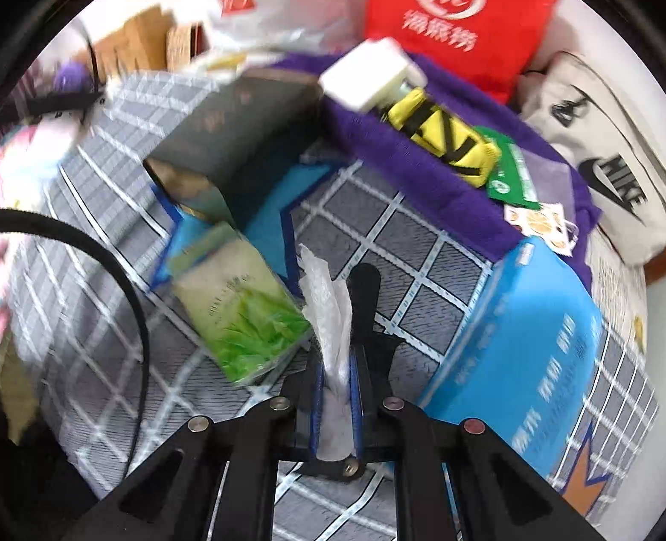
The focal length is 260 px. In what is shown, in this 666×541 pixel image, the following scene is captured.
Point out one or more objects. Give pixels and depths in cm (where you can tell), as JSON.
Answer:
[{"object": "grey checked cover", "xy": [118, 337], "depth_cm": 13.4}, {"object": "crumpled white tissue", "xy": [327, 303], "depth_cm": 11.9}, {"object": "light blue tissue pack", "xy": [523, 350], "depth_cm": 9.5}, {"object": "black logo", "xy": [604, 166]}]

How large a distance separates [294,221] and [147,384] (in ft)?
0.488

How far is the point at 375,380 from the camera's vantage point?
0.091 m

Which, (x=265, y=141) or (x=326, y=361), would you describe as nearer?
(x=326, y=361)

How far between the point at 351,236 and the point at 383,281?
3.7cm

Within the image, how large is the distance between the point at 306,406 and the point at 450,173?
0.162 meters

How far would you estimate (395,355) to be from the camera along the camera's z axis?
148 millimetres

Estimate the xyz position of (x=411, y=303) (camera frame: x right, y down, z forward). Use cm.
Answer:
(5.0, 2.1, 16.1)

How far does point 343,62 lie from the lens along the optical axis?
184 mm

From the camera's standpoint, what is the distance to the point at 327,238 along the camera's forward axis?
0.173m

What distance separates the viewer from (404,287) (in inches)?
6.47

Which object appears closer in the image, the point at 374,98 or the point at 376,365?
the point at 376,365

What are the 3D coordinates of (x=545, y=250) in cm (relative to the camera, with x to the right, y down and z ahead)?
(12.5, -1.4, 11.8)

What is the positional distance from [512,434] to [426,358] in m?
0.075

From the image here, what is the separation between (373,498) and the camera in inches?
4.28

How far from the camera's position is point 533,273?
11.2 centimetres

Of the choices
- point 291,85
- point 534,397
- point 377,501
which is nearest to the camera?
point 534,397

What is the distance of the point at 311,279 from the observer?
0.127 meters
